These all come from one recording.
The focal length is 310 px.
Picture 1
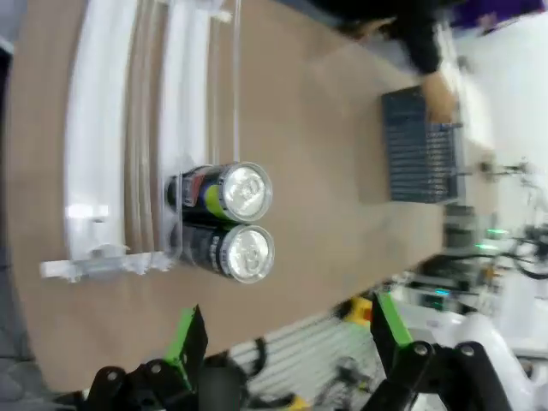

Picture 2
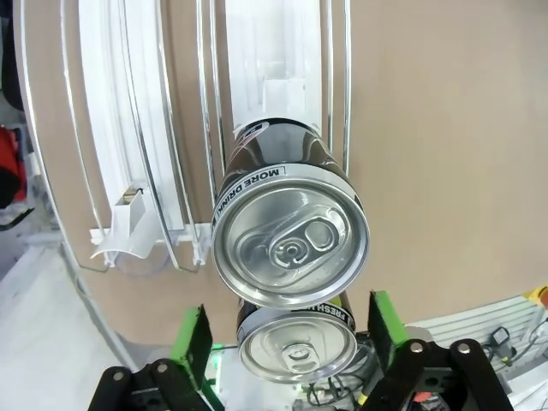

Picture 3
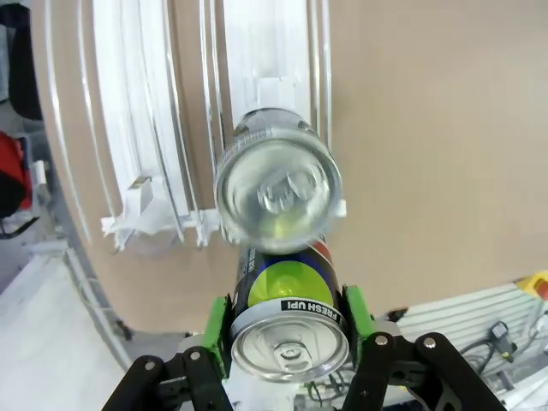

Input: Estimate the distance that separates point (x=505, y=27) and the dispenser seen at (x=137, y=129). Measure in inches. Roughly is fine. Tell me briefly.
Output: Approximately 15 inches.
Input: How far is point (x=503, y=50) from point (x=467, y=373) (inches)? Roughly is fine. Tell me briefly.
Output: Around 12 inches, point to point.
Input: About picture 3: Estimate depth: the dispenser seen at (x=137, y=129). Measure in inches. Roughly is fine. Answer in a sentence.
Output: I'd say 10 inches.
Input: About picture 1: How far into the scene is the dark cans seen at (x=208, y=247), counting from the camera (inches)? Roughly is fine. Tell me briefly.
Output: Close to 11 inches.
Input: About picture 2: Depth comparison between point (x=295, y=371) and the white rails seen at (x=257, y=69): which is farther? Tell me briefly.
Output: the white rails seen at (x=257, y=69)
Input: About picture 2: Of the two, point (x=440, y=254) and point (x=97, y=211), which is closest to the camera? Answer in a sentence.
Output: The nearer one is point (x=97, y=211).
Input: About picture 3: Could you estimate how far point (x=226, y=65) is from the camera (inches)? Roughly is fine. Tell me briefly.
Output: About 9 inches.
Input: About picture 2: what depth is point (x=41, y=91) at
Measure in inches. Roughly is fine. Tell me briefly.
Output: Estimated at 8 inches.
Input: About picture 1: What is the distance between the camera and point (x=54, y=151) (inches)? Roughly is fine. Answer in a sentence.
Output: I'd say 11 inches.
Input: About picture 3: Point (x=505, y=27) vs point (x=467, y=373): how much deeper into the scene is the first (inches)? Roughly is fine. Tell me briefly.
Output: About 5 inches.
